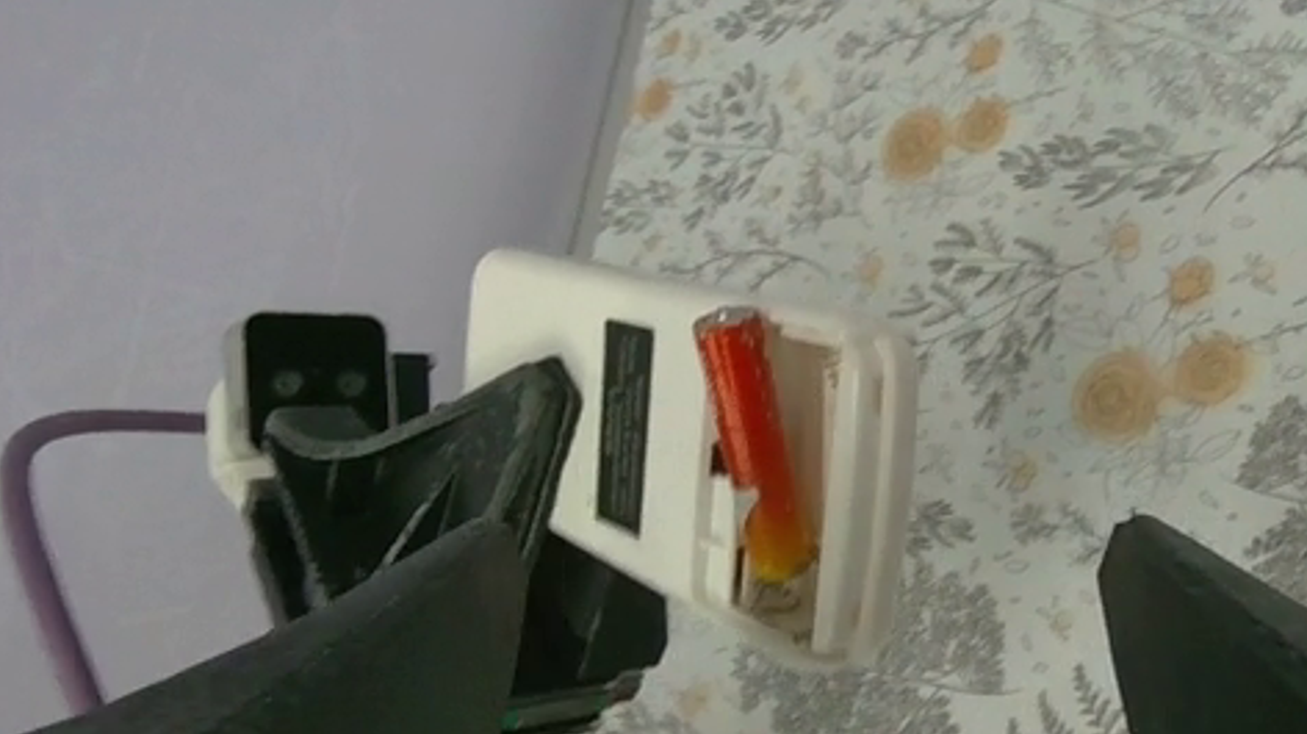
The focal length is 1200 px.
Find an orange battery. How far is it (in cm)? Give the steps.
Position in the image: (776, 538)
Edges: (725, 307), (787, 580)
Size in pixels = √((787 - 725)² + (580 - 307)²) = 280 px
True size ≈ 4.2 cm
Depth = focal length × true size / size in pixels = 1200 × 4.2 / 280 = 18.0 cm
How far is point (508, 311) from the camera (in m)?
0.248
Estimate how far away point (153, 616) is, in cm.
67.2
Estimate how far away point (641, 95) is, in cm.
76.5
